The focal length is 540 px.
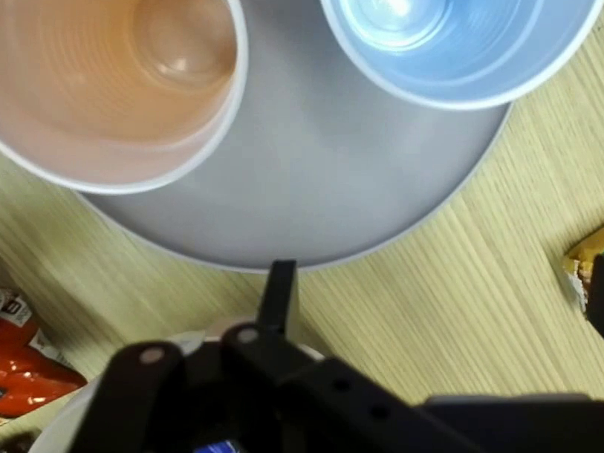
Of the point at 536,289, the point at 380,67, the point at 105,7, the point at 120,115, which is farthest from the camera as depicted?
the point at 536,289

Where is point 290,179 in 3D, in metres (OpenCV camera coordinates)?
(-0.006, -0.027, 0.308)

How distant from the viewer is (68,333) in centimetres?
34.5

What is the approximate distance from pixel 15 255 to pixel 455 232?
256mm

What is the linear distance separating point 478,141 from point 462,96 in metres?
0.136

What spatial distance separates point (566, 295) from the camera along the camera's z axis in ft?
1.110

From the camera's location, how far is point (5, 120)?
0.605ft

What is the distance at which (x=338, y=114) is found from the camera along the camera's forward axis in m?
0.295

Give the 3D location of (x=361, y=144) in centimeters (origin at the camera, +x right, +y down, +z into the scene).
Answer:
(3.3, -4.6, 30.1)

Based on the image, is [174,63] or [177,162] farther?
[174,63]

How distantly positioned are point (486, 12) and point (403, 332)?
0.201 meters

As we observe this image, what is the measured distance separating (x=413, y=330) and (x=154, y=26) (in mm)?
232

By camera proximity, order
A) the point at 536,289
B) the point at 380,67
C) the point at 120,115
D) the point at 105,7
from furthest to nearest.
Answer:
1. the point at 536,289
2. the point at 105,7
3. the point at 120,115
4. the point at 380,67

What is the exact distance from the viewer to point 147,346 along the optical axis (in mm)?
112

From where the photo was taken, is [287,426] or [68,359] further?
[68,359]

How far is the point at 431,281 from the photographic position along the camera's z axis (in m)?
0.334

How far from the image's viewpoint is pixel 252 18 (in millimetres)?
279

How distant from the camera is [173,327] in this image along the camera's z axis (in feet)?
1.129

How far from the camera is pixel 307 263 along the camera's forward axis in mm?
324

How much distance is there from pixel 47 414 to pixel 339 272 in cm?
21.2

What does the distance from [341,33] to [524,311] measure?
249 millimetres

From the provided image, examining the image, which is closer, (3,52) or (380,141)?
(3,52)

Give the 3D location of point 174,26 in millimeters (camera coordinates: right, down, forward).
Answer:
(-64, -101, 280)
